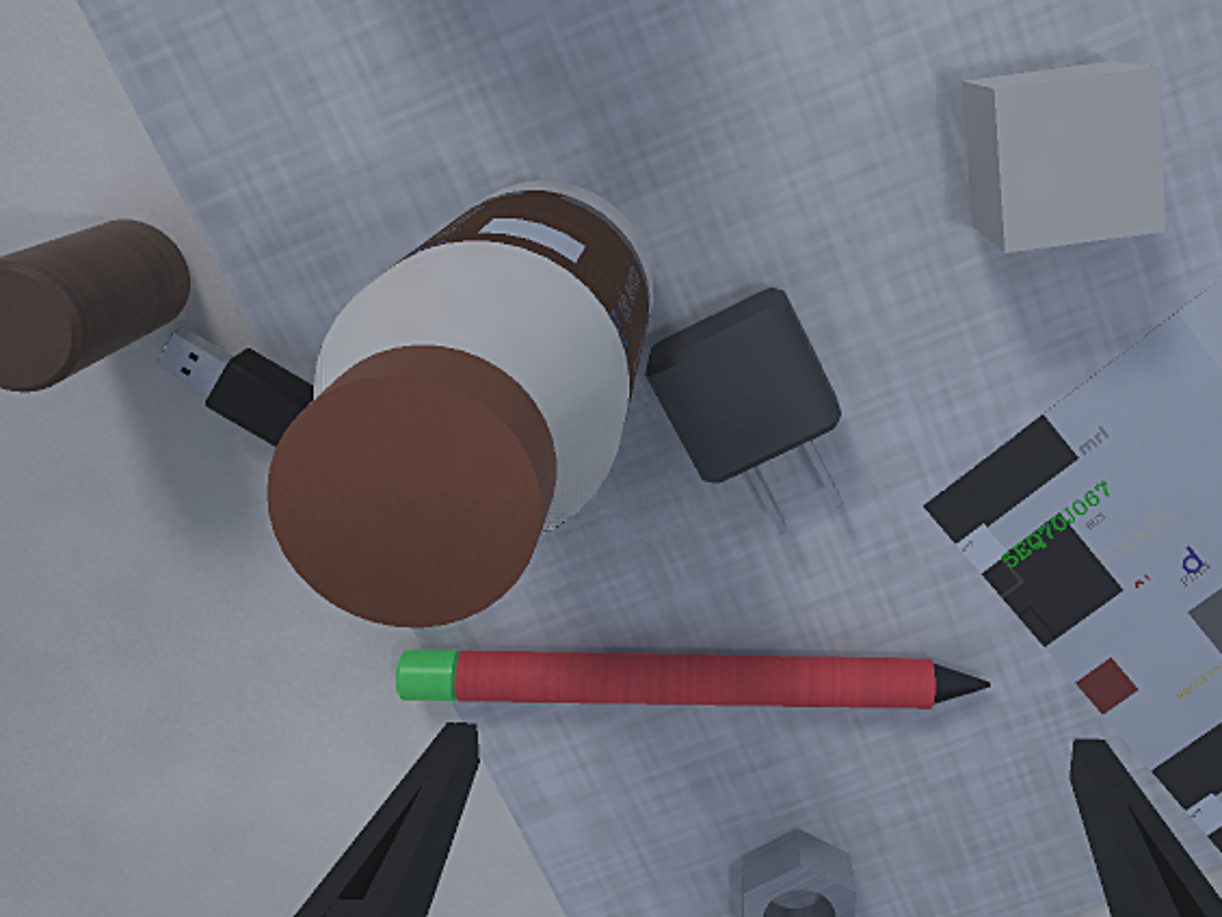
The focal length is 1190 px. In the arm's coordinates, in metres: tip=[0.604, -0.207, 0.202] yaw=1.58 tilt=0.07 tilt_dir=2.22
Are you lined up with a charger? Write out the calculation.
Charger: at (745, 392)
Spot straight below the gripper: (748, 417)
Offset right in the picture ≈ -0.001 m
Offset up in the picture ≈ 0.005 m
Picture right, in the arm's axes = (cos(yaw), sin(yaw)) = (cos(1.58), sin(1.58)) = (-0.009, 1.000)
Picture up, in the arm's axes = (-sin(yaw), cos(yaw)) = (-1.000, -0.009)
Move = offset right × picture right + offset up × picture up = -0.001 × (-0.009, 1.000) + 0.005 × (-1.000, -0.009) = (-0.005, -0.001) m
New position = tip + move = (0.604, -0.207) + (-0.005, -0.001) = (0.599, -0.208) m
Distance to move = √((-0.005)² + (-0.001)²) = 0.005 m
Lined up (within 0.02 m)? 0.005 < 0.02, so yes
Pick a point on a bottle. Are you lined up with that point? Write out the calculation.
Bottle: at (466, 407)
Spot straight below the gripper: (748, 417)
Offset right in the picture ≈ -0.033 m
Offset up in the picture ≈ 0.033 m
Picture right, in the arm's axes = (cos(yaw), sin(yaw)) = (cos(1.58), sin(1.58)) = (-0.009, 1.000)
Picture up, in the arm's axes = (-sin(yaw), cos(yaw)) = (-1.000, -0.009)
Move = offset right × picture right + offset up × picture up = -0.033 × (-0.009, 1.000) + 0.033 × (-1.000, -0.009) = (-0.033, -0.033) m
New position = tip + move = (0.604, -0.207) + (-0.033, -0.033) = (0.571, -0.240) m
Distance to move = √((-0.033)² + (-0.033)²) = 0.047 m
Lined up (within 0.02 m)? 0.047 ≥ 0.02, so no
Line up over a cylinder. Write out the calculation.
Cylinder: at (63, 303)
Spot straight below the gripper: (748, 417)
Offset right in the picture ≈ -0.115 m
Offset up in the picture ≈ 0.028 m
Picture right, in the arm's axes = (cos(yaw), sin(yaw)) = (cos(1.58), sin(1.58)) = (-0.009, 1.000)
Picture up, in the arm's axes = (-sin(yaw), cos(yaw)) = (-1.000, -0.009)
Move = offset right × picture right + offset up × picture up = -0.115 × (-0.009, 1.000) + 0.028 × (-1.000, -0.009) = (-0.027, -0.115) m
New position = tip + move = (0.604, -0.207) + (-0.027, -0.115) = (0.577, -0.322) m
Distance to move = √((-0.027)² + (-0.115)²) = 0.118 m
Lined up before the move (within 0.02 m)? 0.118 ≥ 0.02, so no
